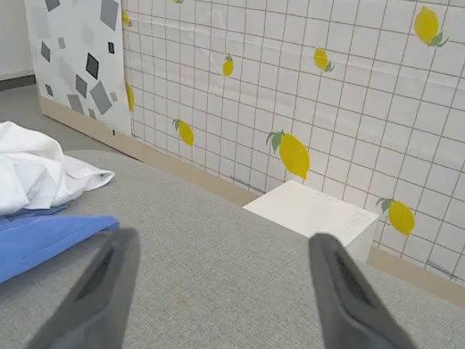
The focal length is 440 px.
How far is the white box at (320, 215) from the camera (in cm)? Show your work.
Physical size ≈ 23.5 cm
Endpoints: (269, 191), (371, 240)
Size in pixels = √((371 − 269)² + (240 − 191)²) = 113 px
Distance from the camera = focal length × physical size ÷ size in pixels = 440 × 23.5 ÷ 113 = 91.5 cm
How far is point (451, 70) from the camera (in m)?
0.719
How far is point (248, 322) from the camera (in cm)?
32.1
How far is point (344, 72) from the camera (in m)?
0.840
